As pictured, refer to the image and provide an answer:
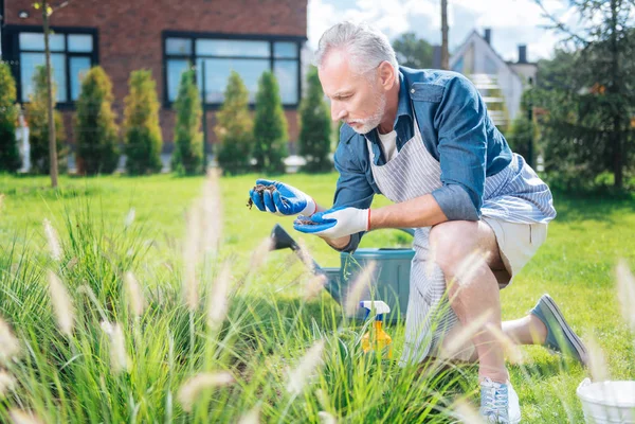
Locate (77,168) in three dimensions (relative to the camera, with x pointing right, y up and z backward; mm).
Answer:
(-3633, 666, -11656)

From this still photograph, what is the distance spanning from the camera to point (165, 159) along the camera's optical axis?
15.7 m

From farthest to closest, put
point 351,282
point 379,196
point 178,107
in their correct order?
point 178,107
point 379,196
point 351,282

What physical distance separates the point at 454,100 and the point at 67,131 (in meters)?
14.9

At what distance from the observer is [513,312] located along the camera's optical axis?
390cm

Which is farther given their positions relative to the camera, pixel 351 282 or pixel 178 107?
pixel 178 107

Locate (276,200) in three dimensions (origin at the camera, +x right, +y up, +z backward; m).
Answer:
(-0.13, 0.04, -2.46)

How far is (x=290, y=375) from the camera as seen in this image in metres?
1.65

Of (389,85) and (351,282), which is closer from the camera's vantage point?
(389,85)

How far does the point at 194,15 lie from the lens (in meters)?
17.2

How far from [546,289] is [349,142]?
2051 millimetres

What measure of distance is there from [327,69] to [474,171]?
0.56 m

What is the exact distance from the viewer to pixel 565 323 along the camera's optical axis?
2990 mm

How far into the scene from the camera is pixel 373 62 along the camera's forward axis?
2.41 m

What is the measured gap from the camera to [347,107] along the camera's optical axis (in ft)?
8.00

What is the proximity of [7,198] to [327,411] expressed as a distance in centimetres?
689

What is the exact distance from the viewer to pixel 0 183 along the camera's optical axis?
30.8 feet

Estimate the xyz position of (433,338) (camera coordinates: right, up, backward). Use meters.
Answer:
(0.42, -0.46, -2.80)

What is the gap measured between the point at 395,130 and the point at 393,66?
26 cm

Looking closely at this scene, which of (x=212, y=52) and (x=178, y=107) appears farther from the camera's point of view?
(x=212, y=52)

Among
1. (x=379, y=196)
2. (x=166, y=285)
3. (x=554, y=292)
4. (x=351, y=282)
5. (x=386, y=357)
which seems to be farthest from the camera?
(x=379, y=196)

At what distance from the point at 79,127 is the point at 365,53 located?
10029mm

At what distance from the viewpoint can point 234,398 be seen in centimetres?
200
